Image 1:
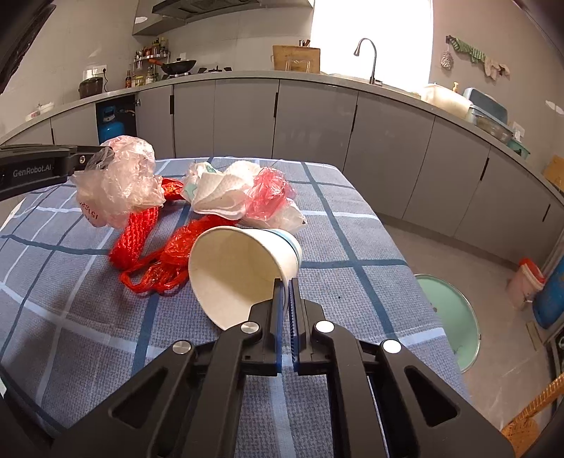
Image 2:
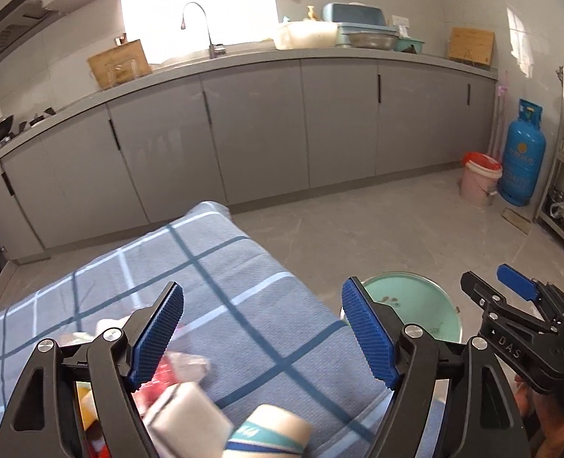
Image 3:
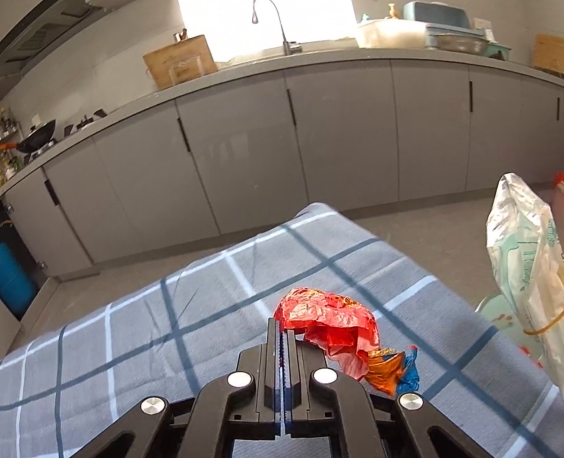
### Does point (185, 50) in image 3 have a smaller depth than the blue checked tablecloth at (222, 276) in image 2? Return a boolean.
False

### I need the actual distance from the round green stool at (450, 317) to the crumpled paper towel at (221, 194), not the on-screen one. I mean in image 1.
~49.3 cm

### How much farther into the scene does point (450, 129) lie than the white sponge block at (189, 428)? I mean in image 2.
~118.2 cm

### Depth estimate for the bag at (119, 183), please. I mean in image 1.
~12.6 cm

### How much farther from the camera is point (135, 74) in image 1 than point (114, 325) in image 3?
107.6 cm

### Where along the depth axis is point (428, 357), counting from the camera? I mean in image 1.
~13.7 cm

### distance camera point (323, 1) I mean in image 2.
~113.4 cm

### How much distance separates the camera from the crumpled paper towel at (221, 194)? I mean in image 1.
~18.5 cm

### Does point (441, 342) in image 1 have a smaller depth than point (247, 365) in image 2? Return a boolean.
True

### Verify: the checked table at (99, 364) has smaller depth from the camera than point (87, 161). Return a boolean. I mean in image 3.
True

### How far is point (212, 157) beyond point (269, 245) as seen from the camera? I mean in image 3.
~66.7 cm

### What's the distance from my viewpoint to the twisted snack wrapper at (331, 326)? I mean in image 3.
~10.4 cm

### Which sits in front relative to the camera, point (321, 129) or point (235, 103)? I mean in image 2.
Point (235, 103)

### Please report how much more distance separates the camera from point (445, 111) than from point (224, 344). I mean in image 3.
~71.0 cm

